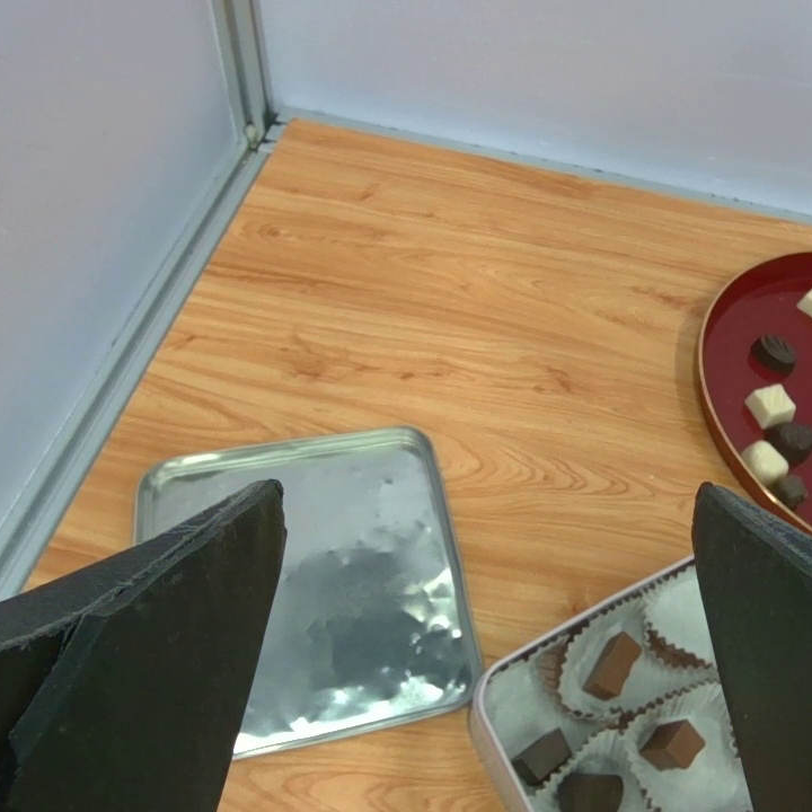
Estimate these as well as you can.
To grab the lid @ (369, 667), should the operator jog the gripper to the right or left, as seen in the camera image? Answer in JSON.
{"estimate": "left"}
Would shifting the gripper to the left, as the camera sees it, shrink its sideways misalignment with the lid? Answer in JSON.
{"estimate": "yes"}
